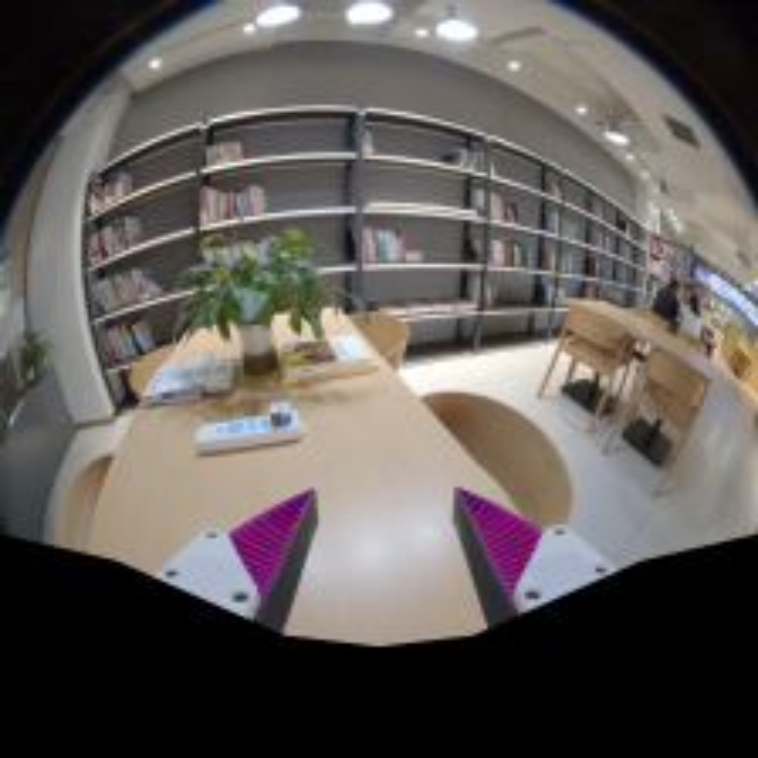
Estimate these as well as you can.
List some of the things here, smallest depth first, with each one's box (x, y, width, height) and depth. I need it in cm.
1. white power strip: [196, 409, 112, 44]; 44.6 cm
2. wooden chair: [423, 393, 149, 135]; 51.1 cm
3. green potted plant: [176, 227, 193, 149]; 54.9 cm
4. book: [281, 335, 98, 51]; 70.1 cm
5. wooden chair: [129, 345, 47, 51]; 80.3 cm
6. wooden chair: [349, 311, 60, 58]; 118.9 cm
7. wooden chair: [538, 308, 95, 125]; 150.3 cm
8. bookshelf: [81, 105, 569, 301]; 241.7 cm

